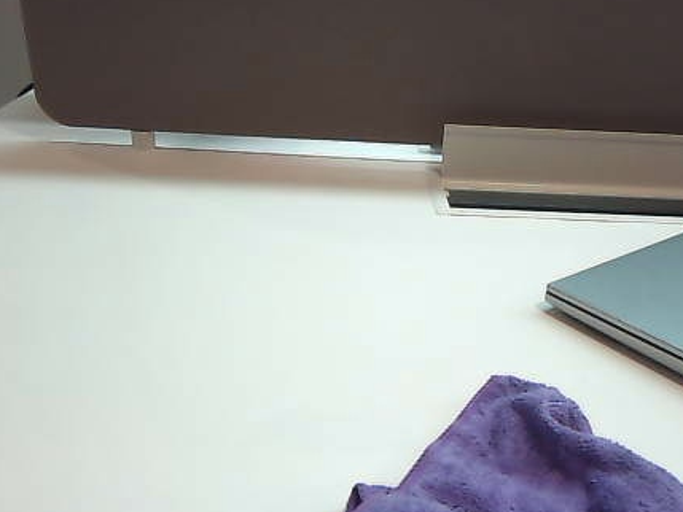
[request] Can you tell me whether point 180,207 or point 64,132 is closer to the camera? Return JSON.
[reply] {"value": "point 180,207"}
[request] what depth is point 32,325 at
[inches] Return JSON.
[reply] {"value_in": 18.3}
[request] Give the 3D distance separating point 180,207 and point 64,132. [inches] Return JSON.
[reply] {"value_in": 11.1}
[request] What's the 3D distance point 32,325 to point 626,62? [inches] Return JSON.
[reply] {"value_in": 23.3}
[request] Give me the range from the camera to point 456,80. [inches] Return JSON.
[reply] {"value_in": 29.1}
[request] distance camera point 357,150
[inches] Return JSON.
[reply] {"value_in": 32.5}
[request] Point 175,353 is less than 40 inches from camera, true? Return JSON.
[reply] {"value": true}
